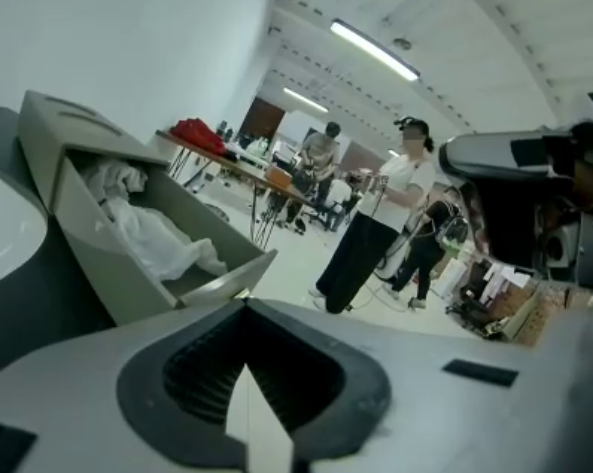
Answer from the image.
Query: Distance of the spot at (x=301, y=113) from the lens?
Result: About 4174 millimeters from the camera.
Query: How far off is the spot at (x=113, y=51) from the spot at (x=301, y=113)?
Result: Estimated: 4348 millimeters.
Query: Is the spot at (x=46, y=113) or the spot at (x=161, y=113) the nearer one?
Result: The spot at (x=46, y=113) is nearer the lens.
Query: Compute the depth of the spot at (x=113, y=51) in camera coordinates.
Result: Looks like 352 millimeters.
Query: How much distance lies between the spot at (x=46, y=113) and the spot at (x=435, y=66), point to point?
Result: 3564 millimeters
